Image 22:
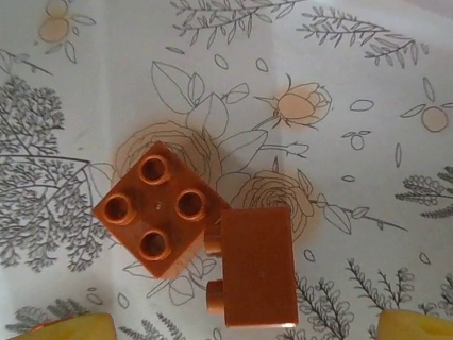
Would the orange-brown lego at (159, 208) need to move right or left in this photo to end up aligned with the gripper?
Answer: right
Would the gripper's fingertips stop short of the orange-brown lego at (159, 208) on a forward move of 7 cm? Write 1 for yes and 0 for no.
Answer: 0
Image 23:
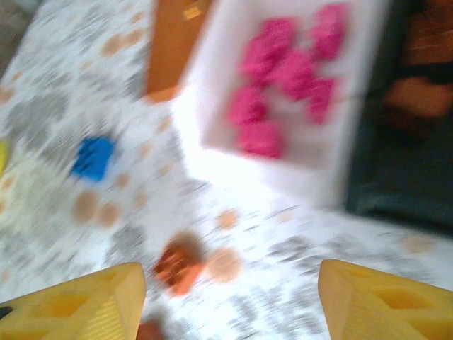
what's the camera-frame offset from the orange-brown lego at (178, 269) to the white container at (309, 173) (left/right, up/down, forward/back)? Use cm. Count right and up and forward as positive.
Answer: +9.3, +7.8, -4.2
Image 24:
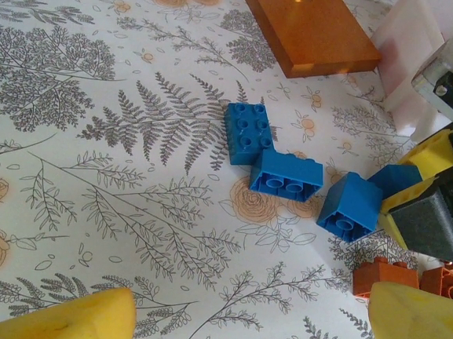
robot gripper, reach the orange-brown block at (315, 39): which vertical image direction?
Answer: up
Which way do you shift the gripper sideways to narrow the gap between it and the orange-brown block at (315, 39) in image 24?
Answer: right
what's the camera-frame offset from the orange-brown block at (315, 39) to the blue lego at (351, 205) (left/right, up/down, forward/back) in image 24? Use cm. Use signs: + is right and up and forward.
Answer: +0.4, -17.1, -9.8
